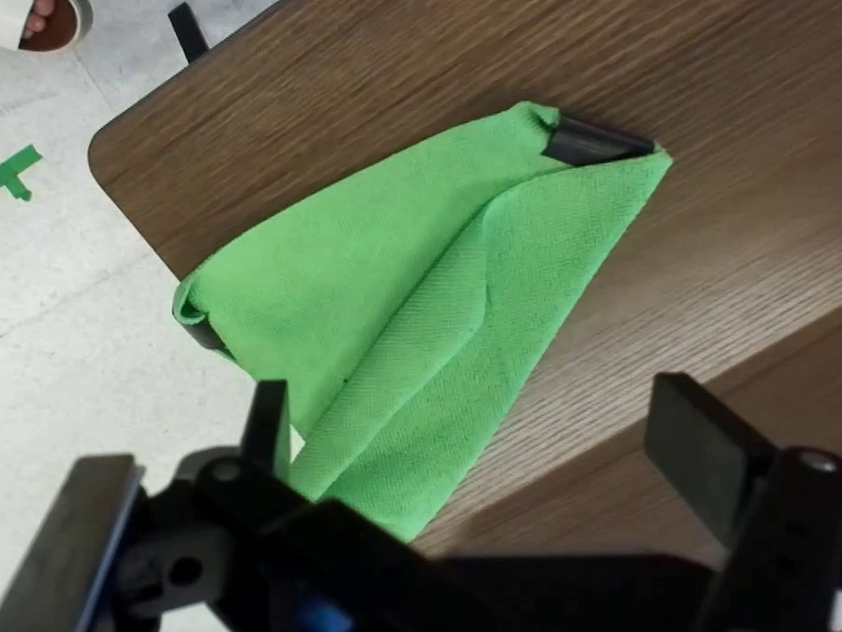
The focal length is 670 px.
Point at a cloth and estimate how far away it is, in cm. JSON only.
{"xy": [390, 296], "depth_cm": 32.9}
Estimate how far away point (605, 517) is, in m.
0.415
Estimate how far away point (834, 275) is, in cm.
35.4
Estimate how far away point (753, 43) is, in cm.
29.9
